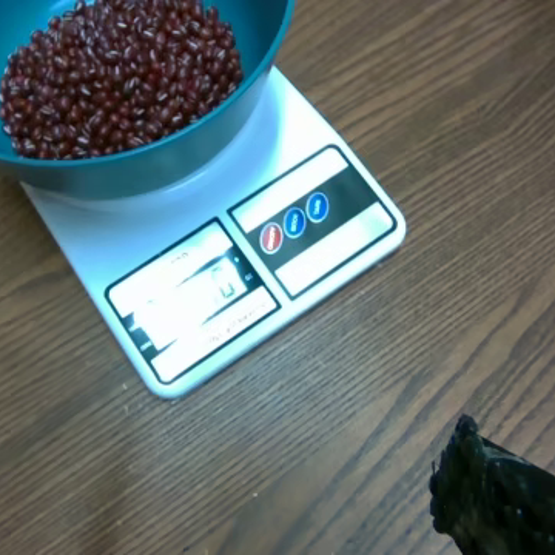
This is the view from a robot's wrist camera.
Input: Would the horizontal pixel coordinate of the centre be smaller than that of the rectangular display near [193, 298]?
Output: no
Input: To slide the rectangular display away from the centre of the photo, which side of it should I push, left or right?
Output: right
